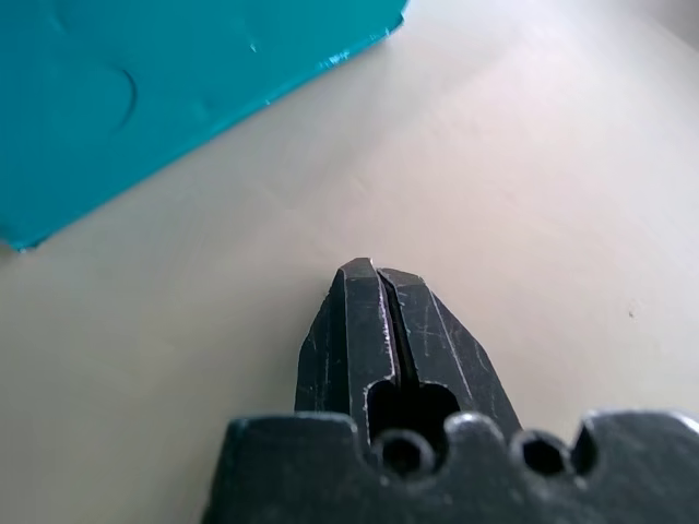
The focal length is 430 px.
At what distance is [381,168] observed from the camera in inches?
5.05

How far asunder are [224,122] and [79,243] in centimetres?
4.8

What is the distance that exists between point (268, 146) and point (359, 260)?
0.045 metres

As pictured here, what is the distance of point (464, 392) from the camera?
0.062m

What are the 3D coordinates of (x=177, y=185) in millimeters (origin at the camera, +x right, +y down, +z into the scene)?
(-43, -20, 112)

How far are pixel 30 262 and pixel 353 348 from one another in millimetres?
80

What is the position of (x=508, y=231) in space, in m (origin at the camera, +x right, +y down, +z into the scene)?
(0.049, -0.009, 0.128)

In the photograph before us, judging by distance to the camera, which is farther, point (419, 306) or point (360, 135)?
point (360, 135)

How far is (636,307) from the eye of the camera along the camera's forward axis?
12.4cm

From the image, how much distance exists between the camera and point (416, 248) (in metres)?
0.120

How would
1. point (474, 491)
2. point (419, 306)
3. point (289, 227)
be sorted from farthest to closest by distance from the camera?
point (289, 227), point (419, 306), point (474, 491)

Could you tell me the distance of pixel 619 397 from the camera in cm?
11.1

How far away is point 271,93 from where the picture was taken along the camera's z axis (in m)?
0.124

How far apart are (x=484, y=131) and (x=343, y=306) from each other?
3.81 inches

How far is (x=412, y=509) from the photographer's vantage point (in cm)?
4.7

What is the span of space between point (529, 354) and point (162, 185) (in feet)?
0.345

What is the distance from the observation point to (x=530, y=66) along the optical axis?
158 millimetres

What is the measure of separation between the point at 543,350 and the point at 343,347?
0.236 ft

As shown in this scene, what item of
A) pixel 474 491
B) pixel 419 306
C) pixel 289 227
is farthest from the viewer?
pixel 289 227

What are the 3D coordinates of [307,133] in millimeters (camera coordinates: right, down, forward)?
(-11, -38, 127)

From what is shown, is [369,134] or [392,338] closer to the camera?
[392,338]

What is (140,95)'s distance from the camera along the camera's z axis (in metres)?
0.093
